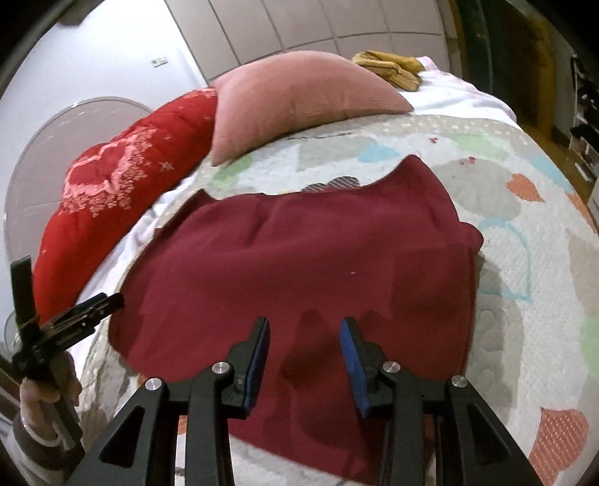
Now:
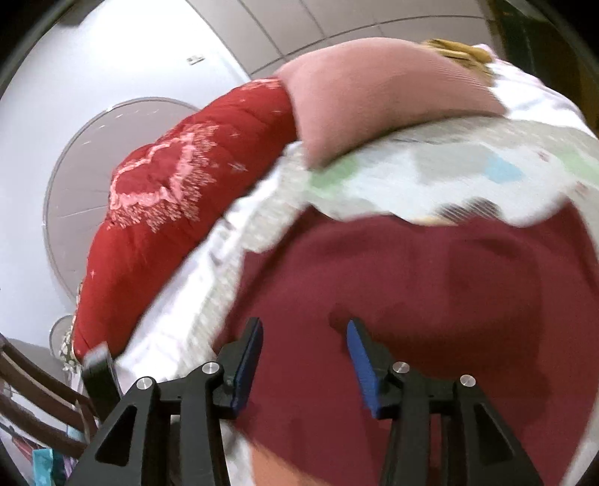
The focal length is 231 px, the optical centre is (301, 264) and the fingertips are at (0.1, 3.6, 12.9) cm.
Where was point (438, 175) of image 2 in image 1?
[314, 162]
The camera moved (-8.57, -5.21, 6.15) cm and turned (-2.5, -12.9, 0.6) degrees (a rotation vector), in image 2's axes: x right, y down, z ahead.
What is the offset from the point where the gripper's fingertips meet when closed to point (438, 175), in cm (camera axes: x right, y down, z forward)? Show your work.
Match in image 1: (314, 162)
Lens distortion: too large to triangulate
Depth by eye: about 23.7 cm
Right of the camera: about 17.2 cm
Down from the camera: about -11.2 cm
From the fingertips = (right, down, depth) - fingertips = (17.2, -11.2, 23.7) - (0.1, 3.6, 12.9) = (17.1, -14.8, 10.8) cm
Between the fingers? no
